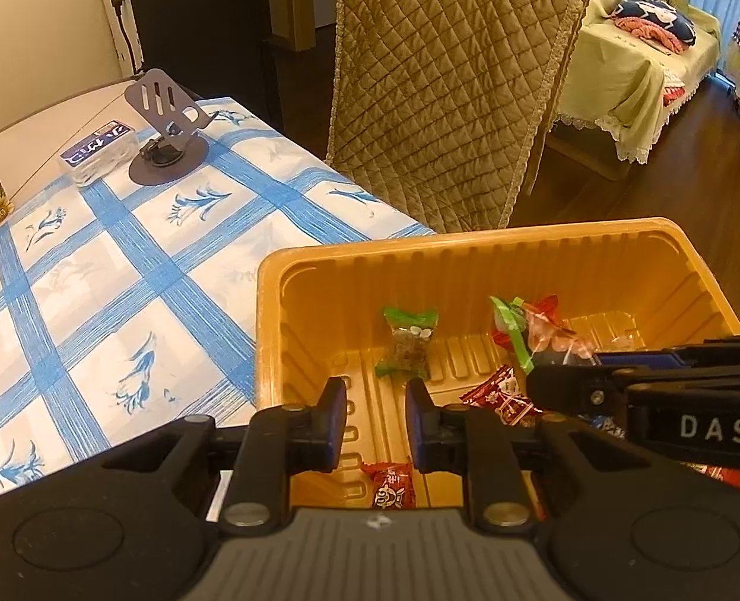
the grey metal phone stand at pixel (167, 124) depth = 34.8 cm
the purple label at pixel (96, 154) depth = 36.7 cm
viewer distance to point (21, 244) = 32.9 cm
farther one between point (489, 142) and point (709, 115) = point (709, 115)
real distance the purple label at pixel (96, 154) to the grey metal phone stand at pixel (167, 124) = 9.6 cm
range to point (516, 410) = 22.6 cm
